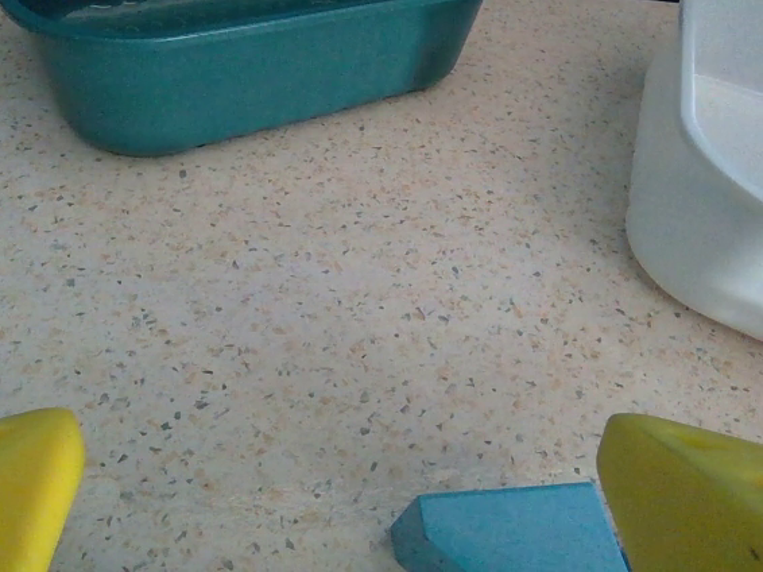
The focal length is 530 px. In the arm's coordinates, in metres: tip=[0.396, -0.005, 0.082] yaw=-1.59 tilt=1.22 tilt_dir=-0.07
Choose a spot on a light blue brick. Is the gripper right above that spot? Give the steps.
Light blue brick: pixel (514, 533)
Spot straight below the gripper: (303, 543)
Offset right in the image ≈ 0.048 m
Offset up in the image ≈ -0.003 m
Image right, in the arm's axes = (cos(yaw), sin(yaw)) = (cos(-1.59), sin(-1.59)) = (-0.019, -1.000)
Image up, in the arm's axes = (-sin(yaw), cos(yaw)) = (1.000, -0.019)
Move = offset right × image right + offset up × image up = 0.048 × (-0.019, -1.000) + (-0.003) × (1.000, -0.019) = (-0.004, -0.048) m
Target = tip + move = (0.396, -0.005) + (-0.004, -0.048) = (0.392, -0.053) m
Distance to move = √((-0.004)² + (-0.048)²) = 0.048 m
Lined up (within 0.02 m)? 0.048 ≥ 0.02, so no
